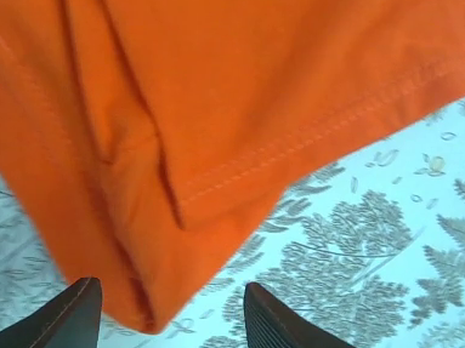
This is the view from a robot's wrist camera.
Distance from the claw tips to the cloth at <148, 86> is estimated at 2.7 inches.
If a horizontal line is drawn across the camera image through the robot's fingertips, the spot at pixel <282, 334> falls below it.
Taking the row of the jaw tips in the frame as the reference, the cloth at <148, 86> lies above it.
